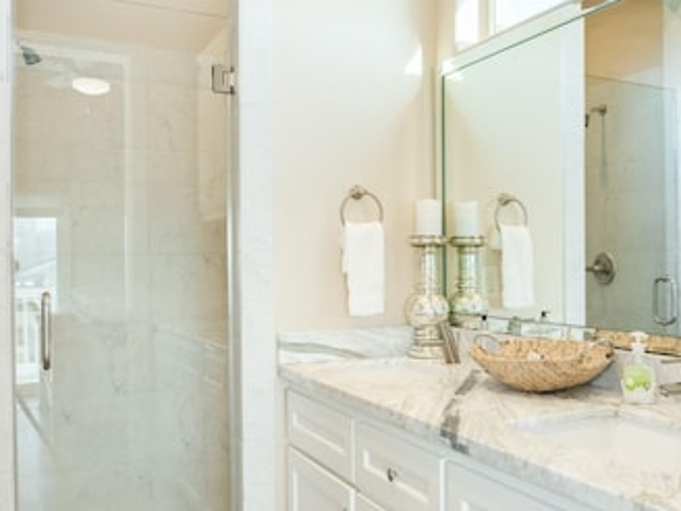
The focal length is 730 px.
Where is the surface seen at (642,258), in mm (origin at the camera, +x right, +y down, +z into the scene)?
(780, 8, 1791)

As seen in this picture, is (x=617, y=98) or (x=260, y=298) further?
(x=260, y=298)

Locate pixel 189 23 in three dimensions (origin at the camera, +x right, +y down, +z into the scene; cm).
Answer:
(-52, -82, 270)

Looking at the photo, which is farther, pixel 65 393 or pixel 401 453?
pixel 65 393

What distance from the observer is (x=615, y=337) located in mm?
1883

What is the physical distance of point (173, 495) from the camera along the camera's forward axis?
2819mm

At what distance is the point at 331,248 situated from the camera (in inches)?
99.0

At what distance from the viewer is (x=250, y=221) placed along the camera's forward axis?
240 cm

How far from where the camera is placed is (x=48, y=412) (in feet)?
8.70

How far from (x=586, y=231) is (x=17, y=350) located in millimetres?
1790

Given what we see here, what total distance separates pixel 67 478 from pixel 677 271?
7.09 feet

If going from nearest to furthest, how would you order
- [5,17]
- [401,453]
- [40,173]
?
[401,453] → [5,17] → [40,173]

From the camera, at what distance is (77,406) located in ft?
9.01

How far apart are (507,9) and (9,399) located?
6.59 feet

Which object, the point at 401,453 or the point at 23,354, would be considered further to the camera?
the point at 23,354

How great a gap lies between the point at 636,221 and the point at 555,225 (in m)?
0.36

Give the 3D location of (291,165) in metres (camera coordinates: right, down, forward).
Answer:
(-0.15, -0.30, 2.47)

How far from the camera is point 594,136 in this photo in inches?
77.4

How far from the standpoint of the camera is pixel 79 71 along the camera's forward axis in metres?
2.68

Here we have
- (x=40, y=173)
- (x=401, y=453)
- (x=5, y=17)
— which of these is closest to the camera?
(x=401, y=453)

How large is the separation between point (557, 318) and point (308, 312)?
2.73 feet

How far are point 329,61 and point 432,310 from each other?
92 centimetres

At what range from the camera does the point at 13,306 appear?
221 cm
